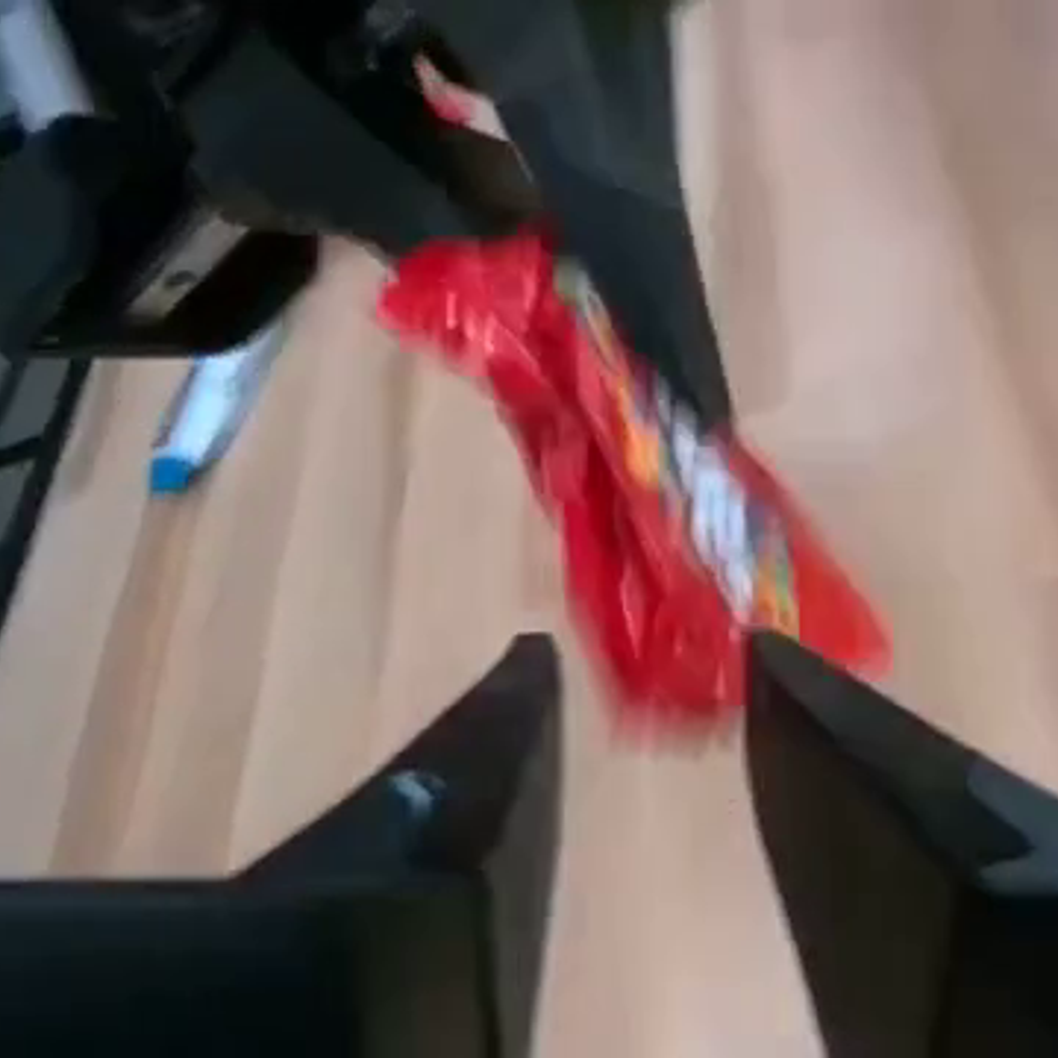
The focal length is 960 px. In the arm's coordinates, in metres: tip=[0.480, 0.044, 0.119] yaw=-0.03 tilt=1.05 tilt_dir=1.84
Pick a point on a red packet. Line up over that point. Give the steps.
Red packet: pixel (700, 562)
Where the gripper would land: (891, 908)
Error right in the image ≈ 0.001 m
Error up in the image ≈ 0.019 m
Image right, in the arm's axes = (cos(yaw), sin(yaw)) = (cos(-0.03), sin(-0.03)) = (1.000, -0.030)
Image up, in the arm's axes = (-sin(yaw), cos(yaw)) = (0.030, 1.000)
Move = error right × image right + error up × image up = 0.001 × (1.000, -0.030) + 0.019 × (0.030, 1.000) = (0.002, 0.019) m
Goal = tip + move = (0.480, 0.044) + (0.002, 0.019) = (0.482, 0.063) m
Length of the move = √(0.002² + 0.019²) = 0.019 m
Already lined up (within 0.02 m)? 0.019 < 0.02, so yes
